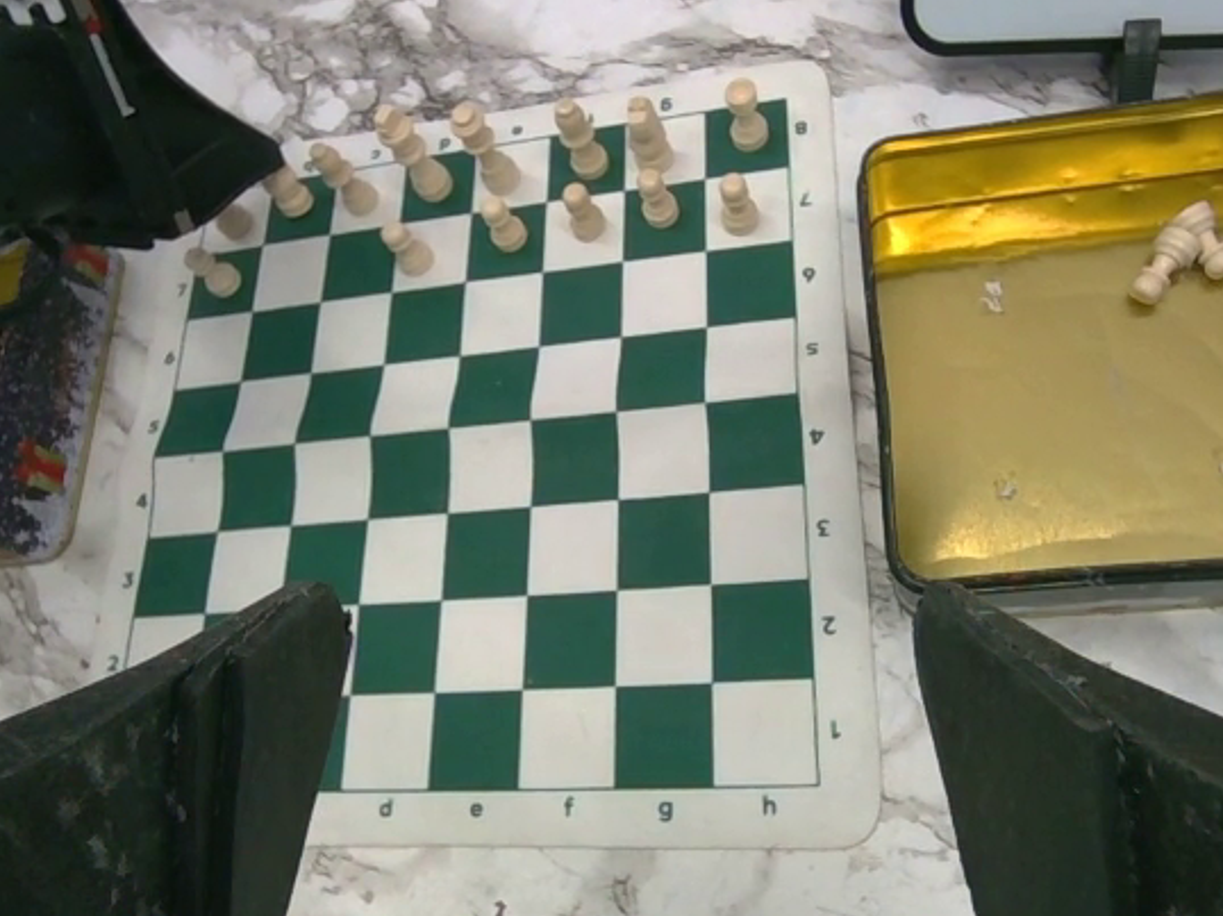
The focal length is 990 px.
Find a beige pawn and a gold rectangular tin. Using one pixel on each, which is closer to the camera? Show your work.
Beige pawn: at (337, 171), depth: about 45.3 cm
Gold rectangular tin: at (1199, 448), depth: about 34.9 cm
Comparison: 34.9 < 45.3
Answer: gold rectangular tin
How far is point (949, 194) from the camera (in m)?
0.382
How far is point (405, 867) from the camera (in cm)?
37.0
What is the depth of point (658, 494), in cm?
39.3
